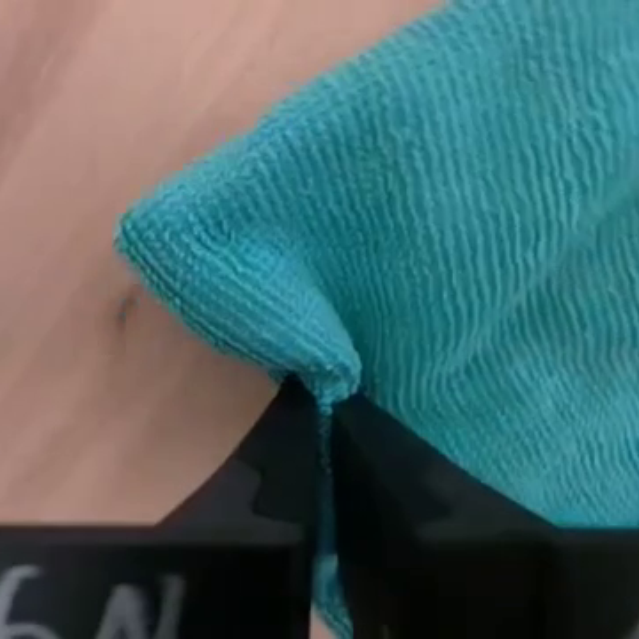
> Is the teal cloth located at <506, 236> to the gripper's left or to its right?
Right
